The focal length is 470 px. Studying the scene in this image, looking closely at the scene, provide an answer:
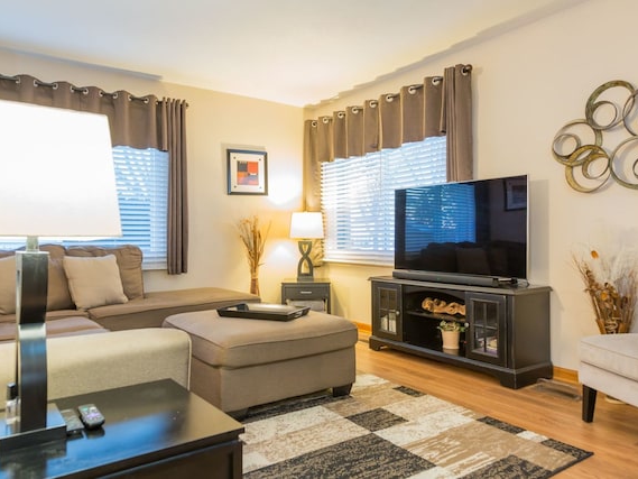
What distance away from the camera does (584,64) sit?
3166 mm

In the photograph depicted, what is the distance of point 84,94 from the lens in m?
3.98

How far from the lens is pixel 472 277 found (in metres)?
3.51

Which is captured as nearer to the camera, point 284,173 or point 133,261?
point 133,261

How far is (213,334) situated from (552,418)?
1867 millimetres

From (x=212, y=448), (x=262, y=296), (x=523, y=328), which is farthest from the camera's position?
(x=262, y=296)

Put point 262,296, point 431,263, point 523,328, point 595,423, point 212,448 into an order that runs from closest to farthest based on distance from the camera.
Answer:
point 212,448 → point 595,423 → point 523,328 → point 431,263 → point 262,296

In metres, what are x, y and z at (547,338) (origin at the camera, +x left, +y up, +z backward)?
(-1.58, -0.68, -3.34)

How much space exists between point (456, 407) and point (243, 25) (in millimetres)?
2933

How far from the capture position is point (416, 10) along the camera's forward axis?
10.7 ft

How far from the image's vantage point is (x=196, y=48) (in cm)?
386

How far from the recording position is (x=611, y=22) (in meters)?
3.03

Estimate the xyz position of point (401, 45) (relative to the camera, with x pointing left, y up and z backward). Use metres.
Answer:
(-0.67, 1.58, -3.89)

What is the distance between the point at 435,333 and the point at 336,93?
2.67 meters

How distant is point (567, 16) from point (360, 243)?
8.52 feet

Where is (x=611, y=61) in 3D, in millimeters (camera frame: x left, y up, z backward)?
(-1830, 1117, -3036)

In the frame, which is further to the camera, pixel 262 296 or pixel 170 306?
pixel 262 296

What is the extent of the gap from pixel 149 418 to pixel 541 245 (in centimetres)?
299

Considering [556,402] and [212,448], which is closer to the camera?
[212,448]

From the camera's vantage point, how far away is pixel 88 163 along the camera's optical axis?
3.57 ft

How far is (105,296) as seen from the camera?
11.4 ft

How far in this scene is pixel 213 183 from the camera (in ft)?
15.7

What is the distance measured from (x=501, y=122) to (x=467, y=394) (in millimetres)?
2009
